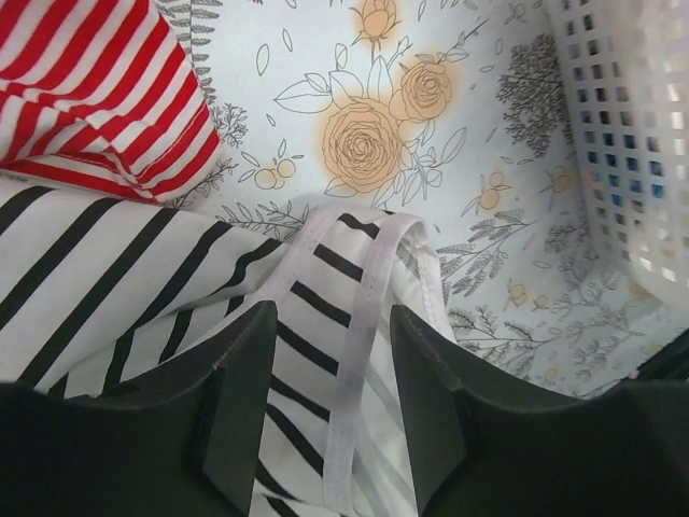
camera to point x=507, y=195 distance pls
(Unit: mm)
~229 millimetres.
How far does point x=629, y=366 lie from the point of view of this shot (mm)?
~294 millimetres.
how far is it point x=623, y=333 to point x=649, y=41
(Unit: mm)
~202 millimetres.
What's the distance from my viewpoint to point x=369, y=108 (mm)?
~195 millimetres.
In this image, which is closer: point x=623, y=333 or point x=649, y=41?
Point x=649, y=41.
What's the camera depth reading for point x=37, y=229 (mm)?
~138 millimetres.
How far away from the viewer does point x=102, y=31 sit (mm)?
~143 millimetres.
